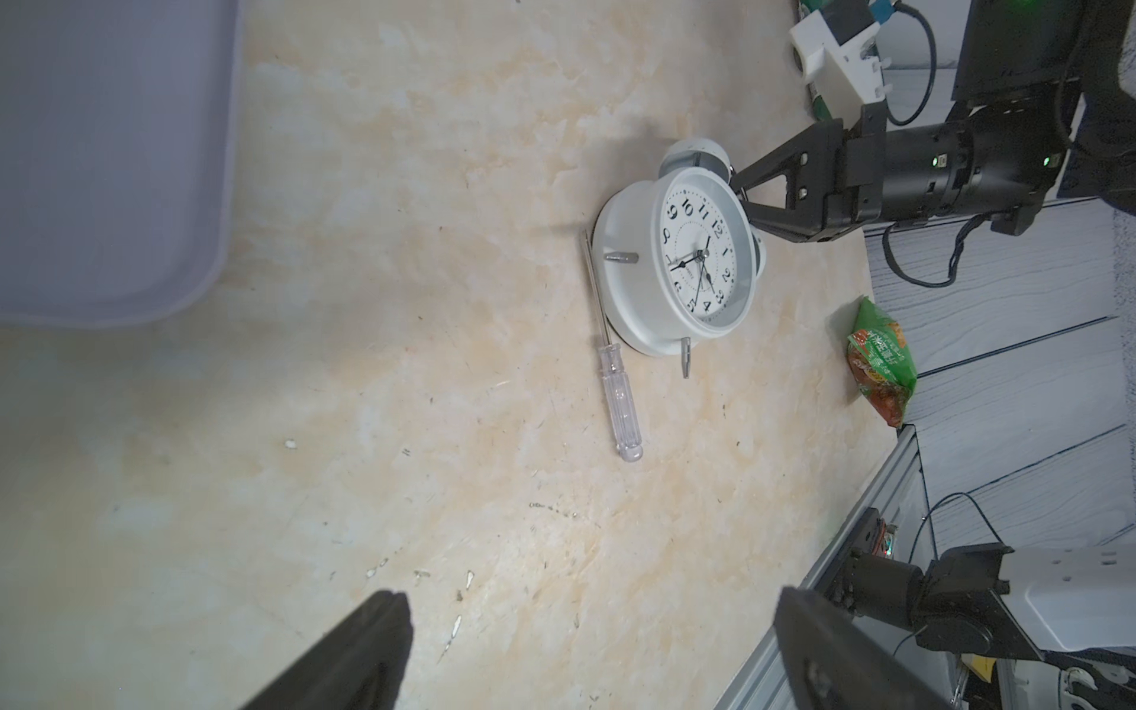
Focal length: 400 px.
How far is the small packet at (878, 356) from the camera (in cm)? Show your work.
Physical size ≈ 13.9 cm
Endpoints: (859, 304), (903, 421)
Apparent size = √((903 - 859)² + (421 - 304)²) = 125 px
Depth = focal length × physical size / apparent size = 400 × 13.9 / 125 = 44.5 cm
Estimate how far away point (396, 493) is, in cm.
18.5
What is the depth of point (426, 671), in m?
0.189
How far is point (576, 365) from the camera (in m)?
0.248
